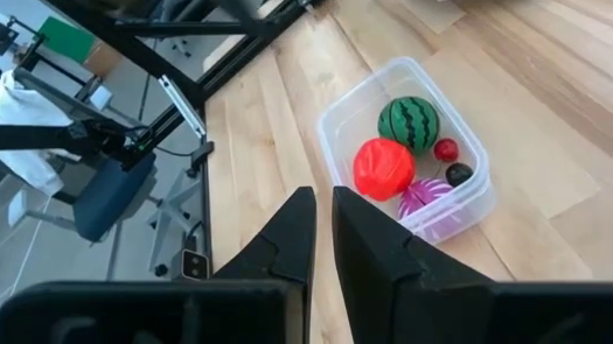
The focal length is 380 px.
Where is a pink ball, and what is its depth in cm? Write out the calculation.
Pixel: (427, 188)
Endpoints: (399, 205), (445, 180)
Apparent span = sqrt((445 - 399)^2 + (205 - 180)^2) = 52 px
Real span: about 4.6 cm
Depth = focal length * real span / apparent span = 380 * 4.6 / 52 = 33.6 cm
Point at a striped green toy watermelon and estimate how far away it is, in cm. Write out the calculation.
Pixel: (409, 118)
Endpoints: (384, 108), (437, 136)
Apparent span = sqrt((437 - 384)^2 + (136 - 108)^2) = 60 px
Real span: about 5.8 cm
Depth = focal length * real span / apparent span = 380 * 5.8 / 60 = 36.7 cm
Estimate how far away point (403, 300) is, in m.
0.061
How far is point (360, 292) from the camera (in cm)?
8.3
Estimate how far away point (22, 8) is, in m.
4.701
